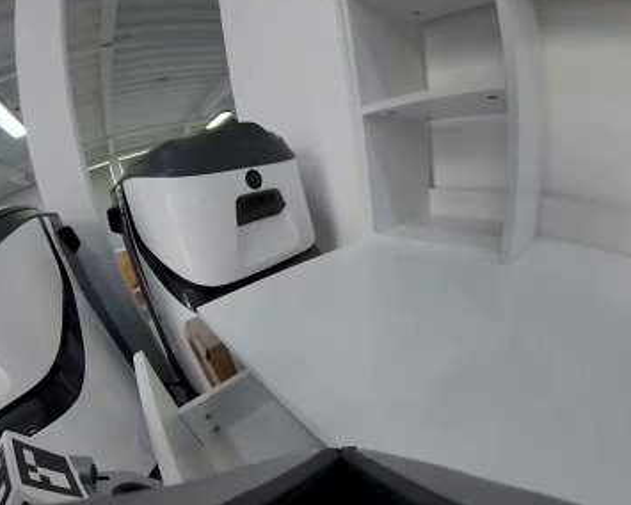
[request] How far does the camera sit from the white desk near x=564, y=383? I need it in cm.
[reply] 12.9
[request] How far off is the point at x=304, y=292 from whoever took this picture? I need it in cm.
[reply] 36.0
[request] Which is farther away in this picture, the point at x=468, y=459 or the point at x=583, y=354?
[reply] point at x=583, y=354
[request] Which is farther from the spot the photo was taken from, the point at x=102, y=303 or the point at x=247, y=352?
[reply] point at x=102, y=303
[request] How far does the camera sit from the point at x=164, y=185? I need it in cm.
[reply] 64.1
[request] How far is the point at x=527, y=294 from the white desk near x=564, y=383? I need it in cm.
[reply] 14.9
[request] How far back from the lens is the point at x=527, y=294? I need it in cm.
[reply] 25.5
